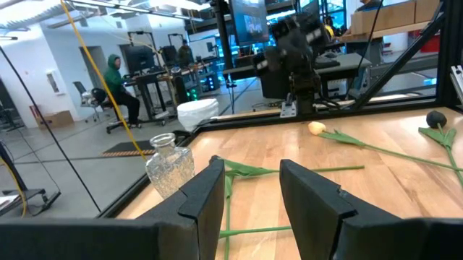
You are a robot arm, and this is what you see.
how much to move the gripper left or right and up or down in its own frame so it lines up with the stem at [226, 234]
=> left by 21 millimetres and down by 191 millimetres
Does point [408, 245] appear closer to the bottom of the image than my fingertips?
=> yes
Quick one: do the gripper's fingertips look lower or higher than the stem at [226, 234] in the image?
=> higher
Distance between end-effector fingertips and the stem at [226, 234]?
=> 252 millimetres
